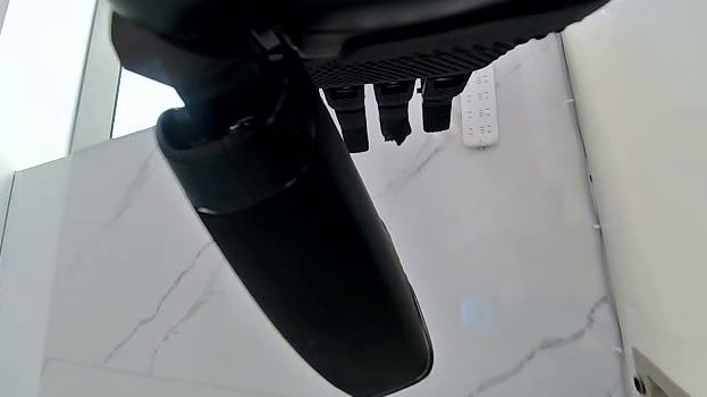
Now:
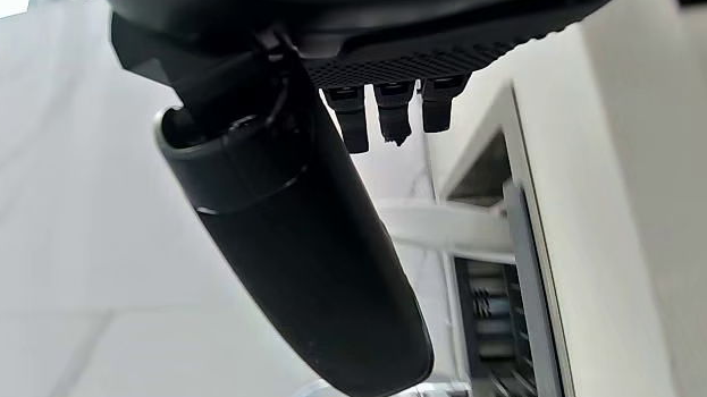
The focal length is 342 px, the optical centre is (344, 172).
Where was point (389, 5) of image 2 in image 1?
on the gripper
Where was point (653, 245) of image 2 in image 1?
out of view
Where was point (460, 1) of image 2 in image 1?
on the gripper
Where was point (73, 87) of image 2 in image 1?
hidden
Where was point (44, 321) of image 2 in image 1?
[238, 395]
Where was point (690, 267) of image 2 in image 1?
out of view
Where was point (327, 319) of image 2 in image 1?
on the gripper
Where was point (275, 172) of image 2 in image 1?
on the gripper
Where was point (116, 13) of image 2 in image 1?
on the gripper
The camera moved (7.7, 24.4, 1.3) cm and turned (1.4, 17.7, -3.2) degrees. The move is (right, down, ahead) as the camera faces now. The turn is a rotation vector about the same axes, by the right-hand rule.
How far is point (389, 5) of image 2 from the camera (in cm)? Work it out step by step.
Same point in image 1: it moves with the camera, so can't triangulate
Estimated depth: about 5.1 cm
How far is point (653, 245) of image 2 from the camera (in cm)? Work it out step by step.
Same point in image 1: out of view, so can't triangulate
Estimated depth: about 12.6 cm
